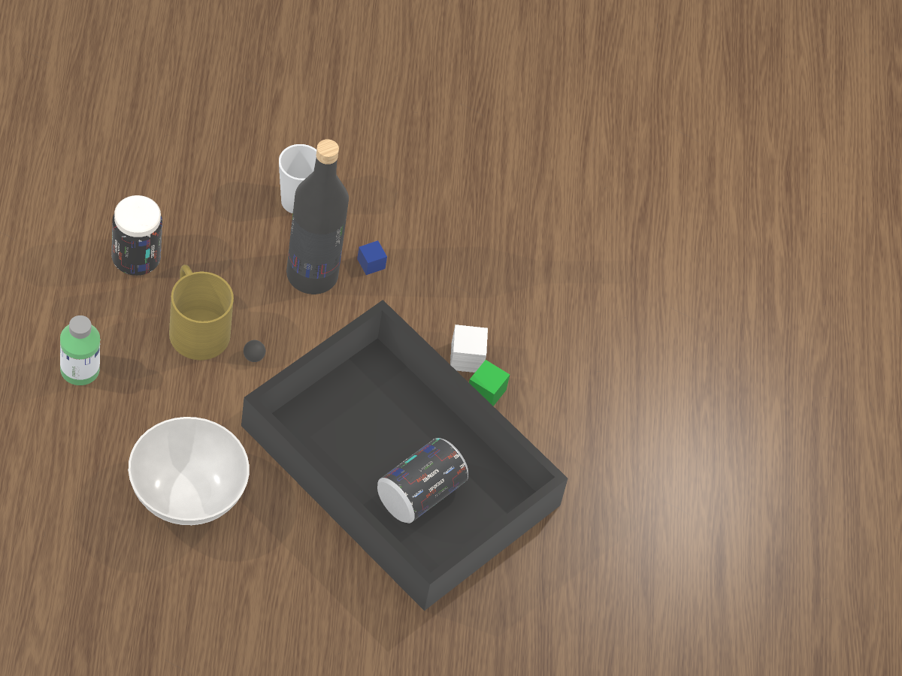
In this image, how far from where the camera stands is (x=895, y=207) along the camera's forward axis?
440.0cm

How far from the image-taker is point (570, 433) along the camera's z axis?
161.86 inches

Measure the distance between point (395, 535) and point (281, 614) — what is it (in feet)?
0.65

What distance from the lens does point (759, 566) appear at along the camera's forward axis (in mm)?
4025

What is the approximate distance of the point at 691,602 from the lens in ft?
13.06

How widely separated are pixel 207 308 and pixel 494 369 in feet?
1.39

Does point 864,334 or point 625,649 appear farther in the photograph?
point 864,334

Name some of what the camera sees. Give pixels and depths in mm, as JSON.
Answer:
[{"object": "can", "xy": [422, 480], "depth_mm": 3954}]

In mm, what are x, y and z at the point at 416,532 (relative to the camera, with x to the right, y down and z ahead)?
(-47, 269, 3991)

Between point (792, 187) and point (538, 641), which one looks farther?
point (792, 187)

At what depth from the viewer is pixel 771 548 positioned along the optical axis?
4.04 meters

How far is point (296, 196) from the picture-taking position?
159.52 inches

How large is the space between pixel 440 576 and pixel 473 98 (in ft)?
2.89

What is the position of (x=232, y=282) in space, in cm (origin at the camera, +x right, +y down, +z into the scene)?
(-31.6, -8.0, 419.0)

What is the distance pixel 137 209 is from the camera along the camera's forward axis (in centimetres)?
410.8

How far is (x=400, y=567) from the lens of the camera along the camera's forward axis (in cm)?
391.0

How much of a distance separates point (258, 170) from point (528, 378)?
52.3cm
